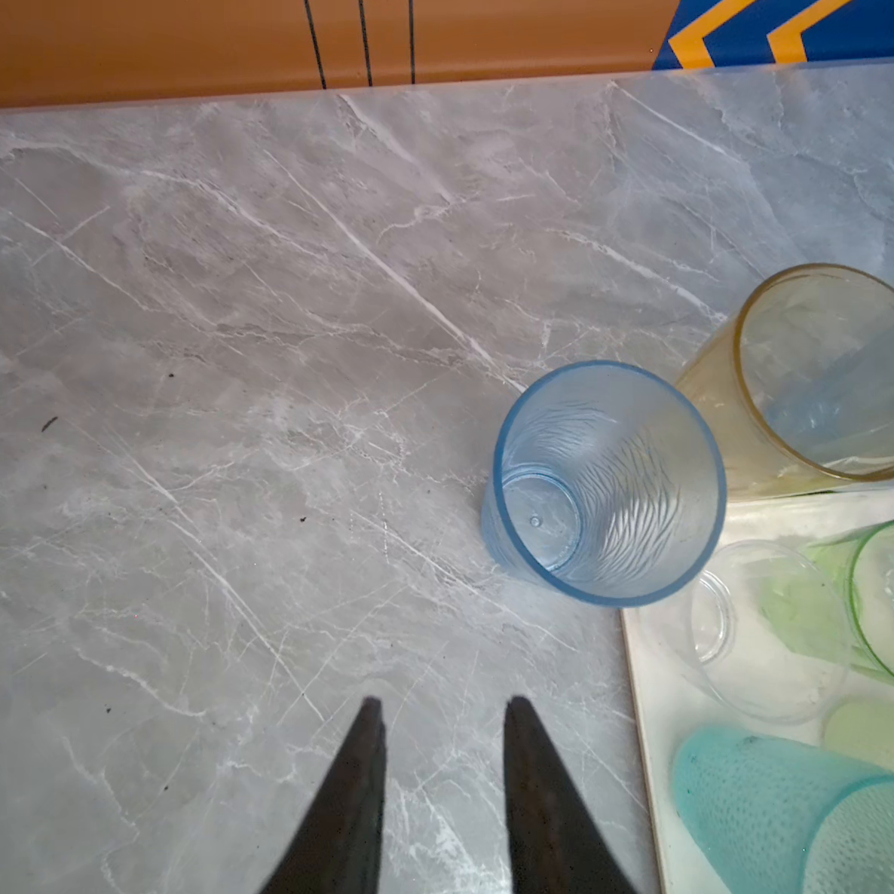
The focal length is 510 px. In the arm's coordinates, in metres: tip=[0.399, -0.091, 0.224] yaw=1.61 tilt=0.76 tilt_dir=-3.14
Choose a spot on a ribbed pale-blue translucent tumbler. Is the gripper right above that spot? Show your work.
Ribbed pale-blue translucent tumbler: at (563, 509)
Where the gripper would land: (430, 645)
Error right in the image ≈ 0.083 m
Error up in the image ≈ 0.074 m
Image right, in the arm's axes = (cos(yaw), sin(yaw)) = (cos(1.61), sin(1.61)) = (-0.039, 0.999)
Image up, in the arm's axes = (-sin(yaw), cos(yaw)) = (-0.999, -0.039)
Move = error right × image right + error up × image up = 0.083 × (-0.039, 0.999) + 0.074 × (-0.999, -0.039) = (-0.077, 0.080) m
New position = tip + move = (0.399, -0.091) + (-0.077, 0.080) = (0.322, -0.011) m
Length of the move = √((-0.077)² + 0.080²) = 0.111 m
Lined up (within 0.02 m)? 0.111 ≥ 0.02, so no
